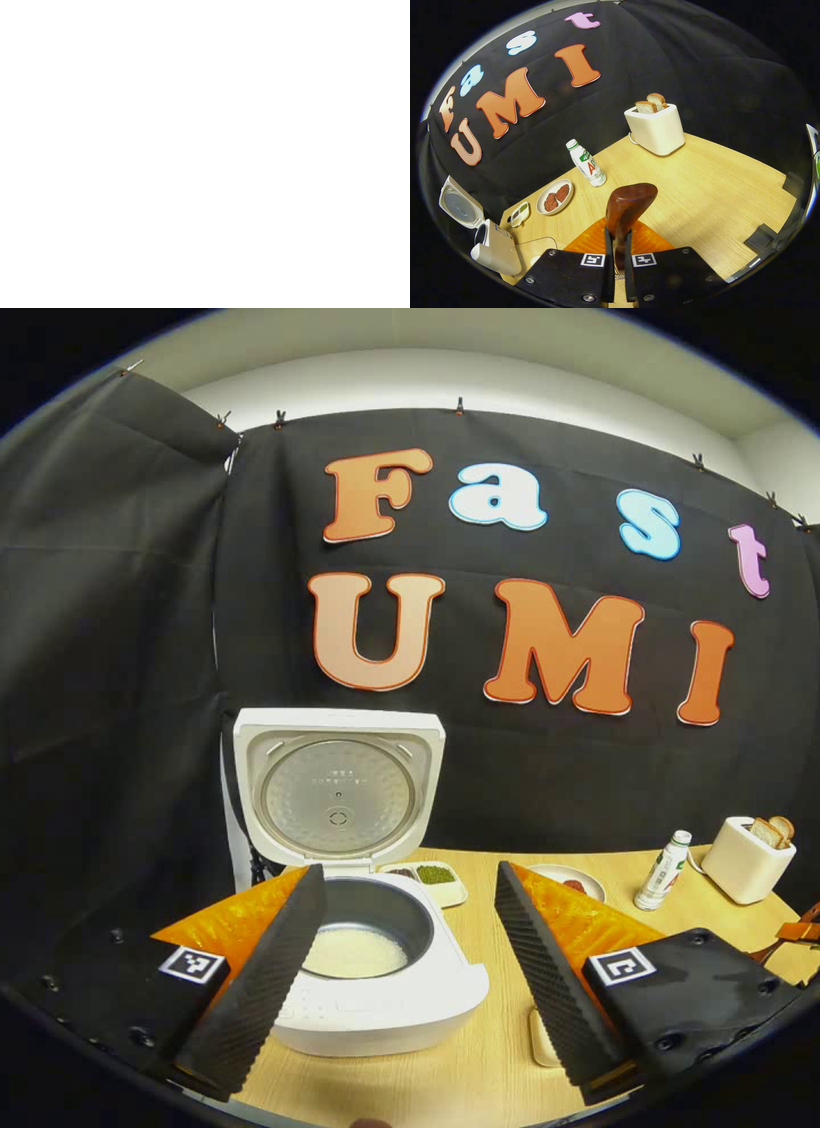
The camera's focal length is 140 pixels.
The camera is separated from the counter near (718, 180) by 262mm.
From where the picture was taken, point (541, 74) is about 508mm away.
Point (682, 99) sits 775mm from the camera.
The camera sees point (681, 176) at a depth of 342mm.
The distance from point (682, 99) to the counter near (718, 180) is 739mm.
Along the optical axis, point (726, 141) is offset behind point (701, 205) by 395mm.
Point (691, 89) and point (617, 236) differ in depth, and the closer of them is point (617, 236).
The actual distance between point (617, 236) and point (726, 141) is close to 892mm.
